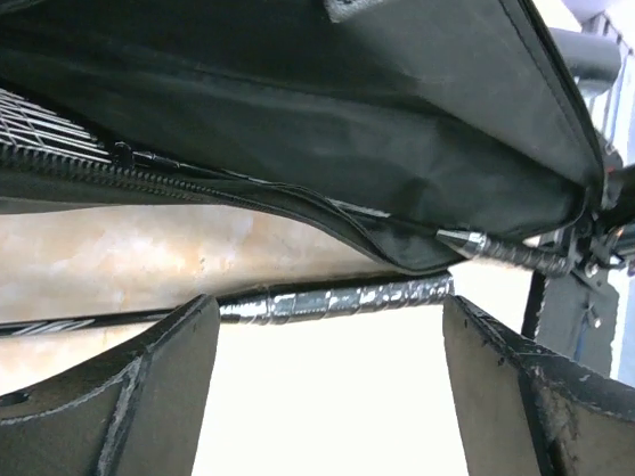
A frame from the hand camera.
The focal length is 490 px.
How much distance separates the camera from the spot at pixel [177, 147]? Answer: 210 millimetres.
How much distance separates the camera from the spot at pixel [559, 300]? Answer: 469 millimetres.
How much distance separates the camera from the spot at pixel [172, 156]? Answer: 212 millimetres.
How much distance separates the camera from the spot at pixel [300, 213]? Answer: 263 millimetres.
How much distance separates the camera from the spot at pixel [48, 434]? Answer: 61 millimetres.
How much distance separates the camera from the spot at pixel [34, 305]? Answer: 244 millimetres.
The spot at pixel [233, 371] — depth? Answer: 288 millimetres.
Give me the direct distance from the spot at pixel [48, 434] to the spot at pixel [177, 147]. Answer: 163 millimetres.
